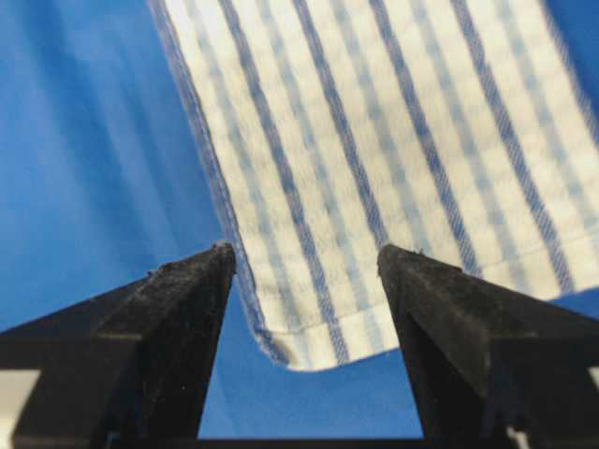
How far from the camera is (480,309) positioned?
3.81 inches

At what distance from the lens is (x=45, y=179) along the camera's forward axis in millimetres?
255

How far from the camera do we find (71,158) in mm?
251

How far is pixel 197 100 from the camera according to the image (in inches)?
9.55

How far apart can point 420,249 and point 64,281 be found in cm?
14.5

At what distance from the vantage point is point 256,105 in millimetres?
236

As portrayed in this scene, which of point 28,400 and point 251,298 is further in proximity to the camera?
point 251,298

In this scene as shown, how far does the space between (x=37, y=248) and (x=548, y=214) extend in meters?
0.20

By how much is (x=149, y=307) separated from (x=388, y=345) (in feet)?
0.44

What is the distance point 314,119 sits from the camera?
0.754ft

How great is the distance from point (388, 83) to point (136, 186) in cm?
10.7

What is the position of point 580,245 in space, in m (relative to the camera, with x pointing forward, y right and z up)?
(0.206, 0.096, -0.004)

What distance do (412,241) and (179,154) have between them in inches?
3.85

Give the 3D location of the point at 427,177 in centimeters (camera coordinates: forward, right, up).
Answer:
(21.9, 4.7, 2.1)

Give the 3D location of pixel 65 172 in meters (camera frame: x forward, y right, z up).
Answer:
(0.251, -0.097, 0.026)

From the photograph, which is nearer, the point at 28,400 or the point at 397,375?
the point at 28,400

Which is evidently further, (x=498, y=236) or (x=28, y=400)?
(x=498, y=236)

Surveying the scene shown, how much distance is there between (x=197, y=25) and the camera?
242 millimetres

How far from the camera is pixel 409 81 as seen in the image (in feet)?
0.73

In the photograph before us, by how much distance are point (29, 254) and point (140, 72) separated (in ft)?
0.30

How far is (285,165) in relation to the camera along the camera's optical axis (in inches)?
9.13
